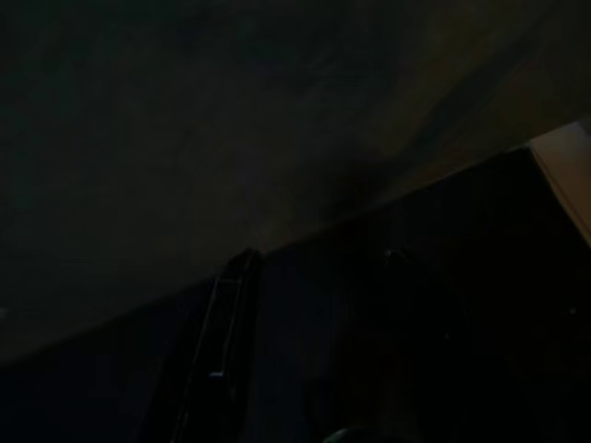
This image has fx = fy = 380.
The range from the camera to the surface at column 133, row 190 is 257 millimeters.
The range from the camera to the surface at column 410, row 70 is 257 millimeters.
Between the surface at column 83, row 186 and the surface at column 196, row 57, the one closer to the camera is the surface at column 196, row 57.
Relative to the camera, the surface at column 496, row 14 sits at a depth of 240 millimeters.
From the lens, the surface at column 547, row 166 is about 834 millimeters away.
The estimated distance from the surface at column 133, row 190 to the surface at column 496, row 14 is 268 millimeters.
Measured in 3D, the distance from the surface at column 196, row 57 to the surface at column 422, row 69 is 167 millimeters.
